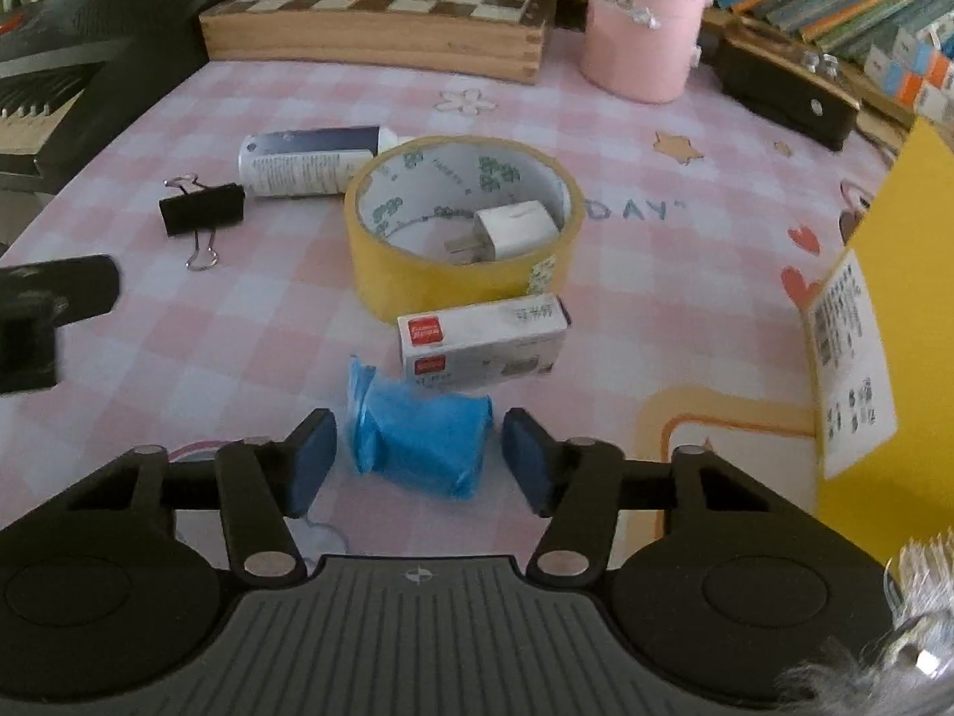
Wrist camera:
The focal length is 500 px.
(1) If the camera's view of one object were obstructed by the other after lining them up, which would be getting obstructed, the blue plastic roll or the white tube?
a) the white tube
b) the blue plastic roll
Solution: a) the white tube
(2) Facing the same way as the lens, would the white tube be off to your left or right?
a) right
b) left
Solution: b) left
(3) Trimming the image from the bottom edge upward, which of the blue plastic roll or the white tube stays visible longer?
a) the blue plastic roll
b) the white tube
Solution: b) the white tube
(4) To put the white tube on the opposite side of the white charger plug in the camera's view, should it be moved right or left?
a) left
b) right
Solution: b) right
